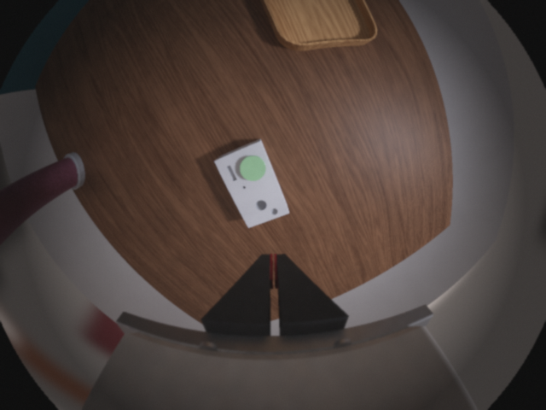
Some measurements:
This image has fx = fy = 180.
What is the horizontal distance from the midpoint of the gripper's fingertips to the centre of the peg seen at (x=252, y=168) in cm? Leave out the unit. 1.8
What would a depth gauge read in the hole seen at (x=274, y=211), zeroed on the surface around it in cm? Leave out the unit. 0.7
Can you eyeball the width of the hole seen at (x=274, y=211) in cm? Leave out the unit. 1.2
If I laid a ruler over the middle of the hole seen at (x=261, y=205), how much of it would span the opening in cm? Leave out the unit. 1.8
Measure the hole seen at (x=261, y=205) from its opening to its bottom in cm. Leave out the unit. 1.4
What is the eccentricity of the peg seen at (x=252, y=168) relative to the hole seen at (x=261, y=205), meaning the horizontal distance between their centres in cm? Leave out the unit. 6.2
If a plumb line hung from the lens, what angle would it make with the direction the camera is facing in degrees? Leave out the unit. 26
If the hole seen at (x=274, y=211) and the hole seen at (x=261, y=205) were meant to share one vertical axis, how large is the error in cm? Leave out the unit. 2.4
